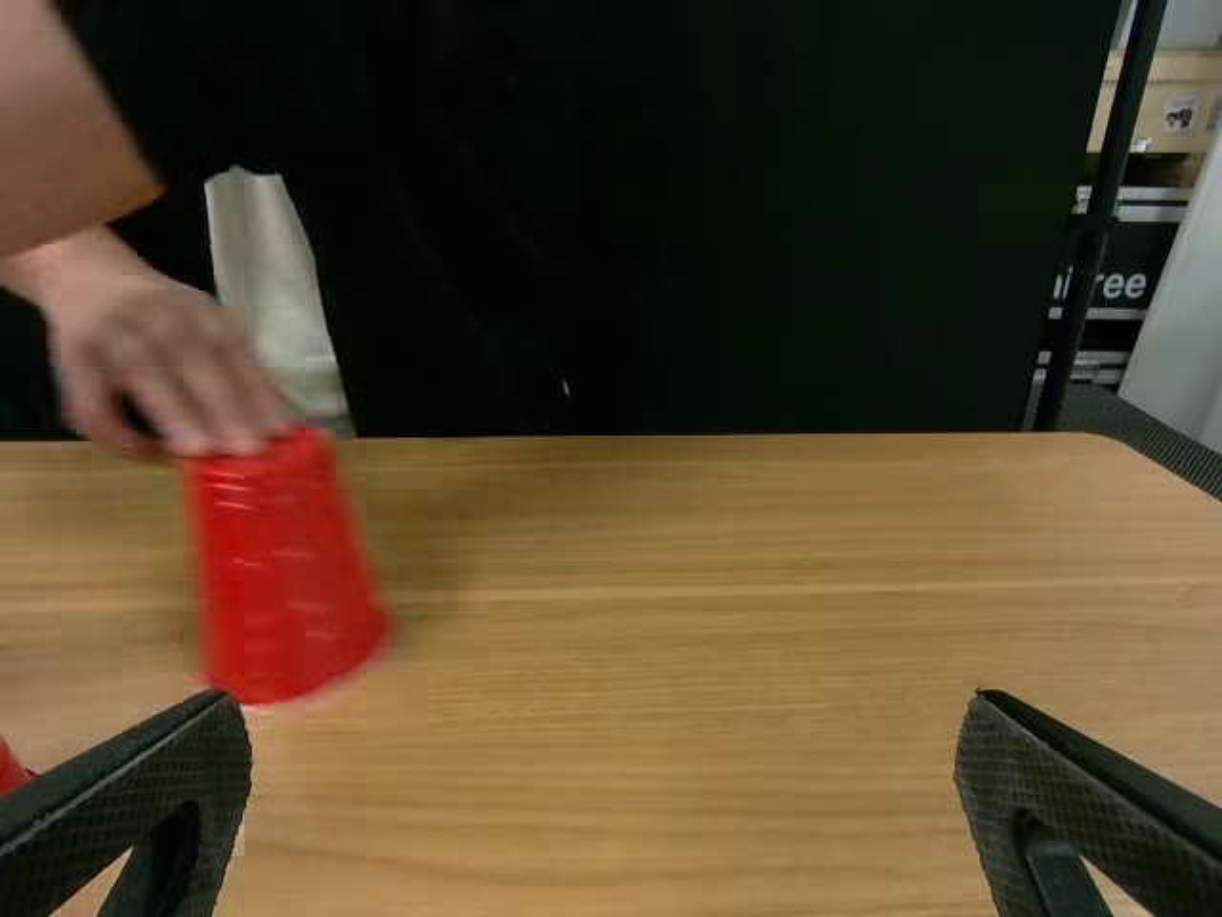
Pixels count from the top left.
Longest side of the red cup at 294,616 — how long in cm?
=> Physically, the red cup at 294,616 is about 11.7 centimeters in length.
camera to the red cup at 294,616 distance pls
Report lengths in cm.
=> The red cup at 294,616 appears at a camera distance of 34.8 centimeters.
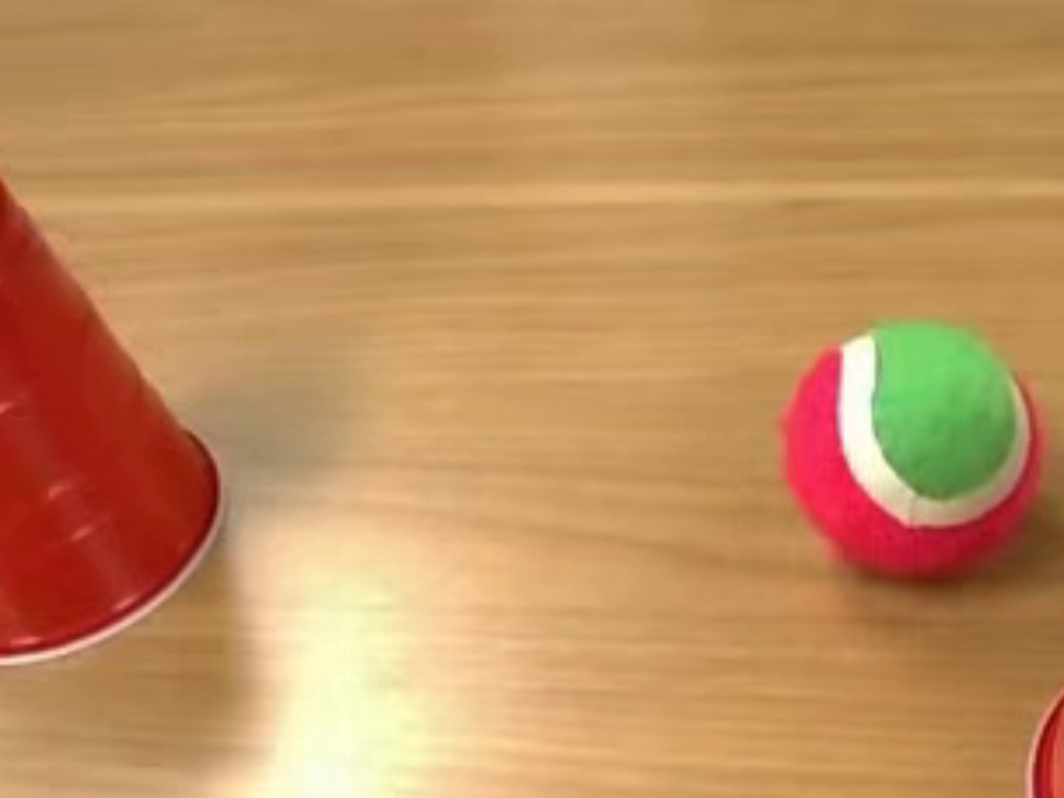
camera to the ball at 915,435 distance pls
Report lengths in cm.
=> The ball at 915,435 appears at a camera distance of 32.8 centimeters.
